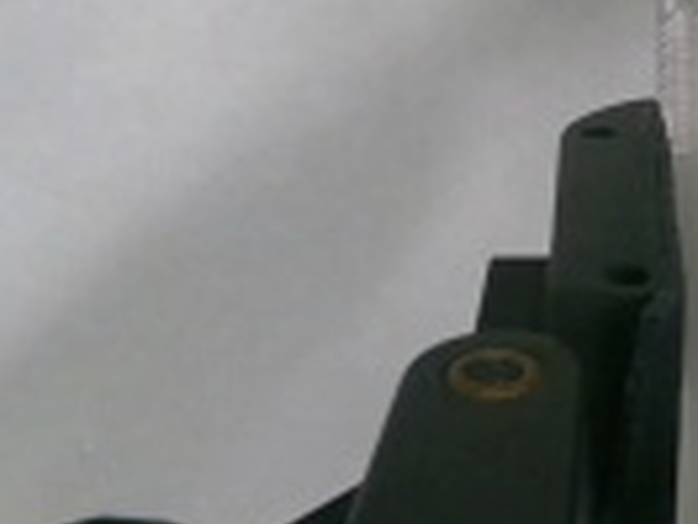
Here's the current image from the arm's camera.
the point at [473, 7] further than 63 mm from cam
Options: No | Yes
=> Yes
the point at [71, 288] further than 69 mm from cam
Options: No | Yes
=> Yes
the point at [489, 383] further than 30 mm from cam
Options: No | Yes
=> Yes
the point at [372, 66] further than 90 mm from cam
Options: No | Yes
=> Yes
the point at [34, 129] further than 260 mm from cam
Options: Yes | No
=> No
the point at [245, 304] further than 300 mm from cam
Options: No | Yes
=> No
